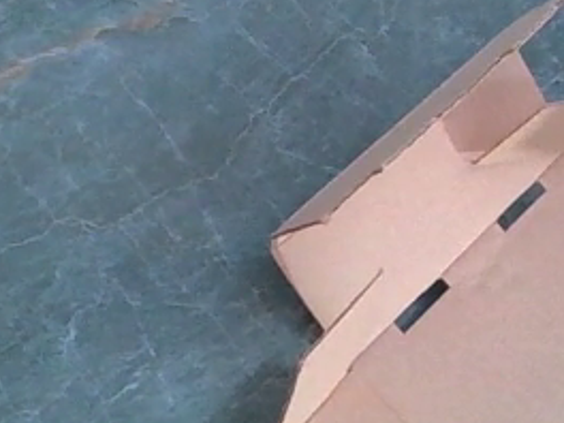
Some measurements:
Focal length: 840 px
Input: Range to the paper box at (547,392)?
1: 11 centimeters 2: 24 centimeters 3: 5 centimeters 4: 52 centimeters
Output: 2: 24 centimeters
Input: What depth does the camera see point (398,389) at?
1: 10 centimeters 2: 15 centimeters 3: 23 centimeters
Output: 3: 23 centimeters
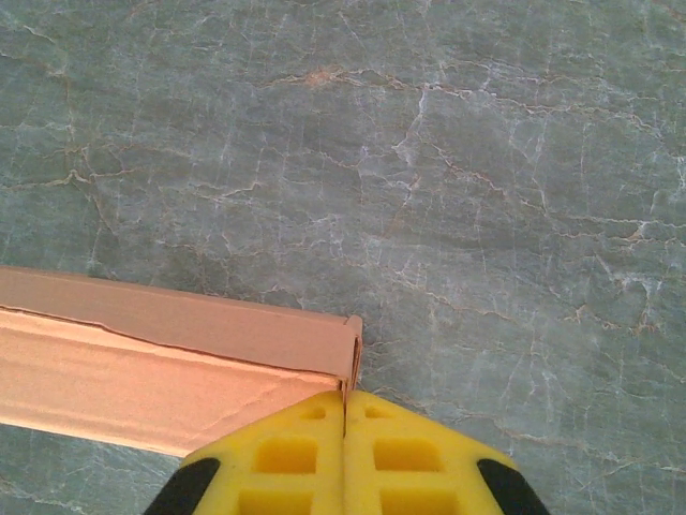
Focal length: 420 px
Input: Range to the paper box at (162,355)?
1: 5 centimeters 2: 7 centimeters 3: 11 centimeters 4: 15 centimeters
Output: 3: 11 centimeters
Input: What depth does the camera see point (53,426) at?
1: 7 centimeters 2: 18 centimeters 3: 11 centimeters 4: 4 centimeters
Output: 3: 11 centimeters
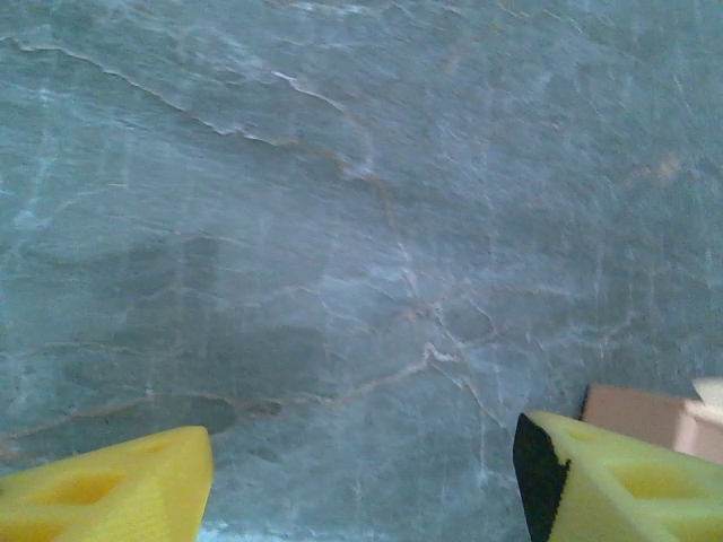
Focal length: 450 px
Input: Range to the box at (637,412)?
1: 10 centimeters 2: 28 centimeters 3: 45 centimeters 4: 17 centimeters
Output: 4: 17 centimeters
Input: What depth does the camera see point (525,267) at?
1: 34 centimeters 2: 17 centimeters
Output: 2: 17 centimeters
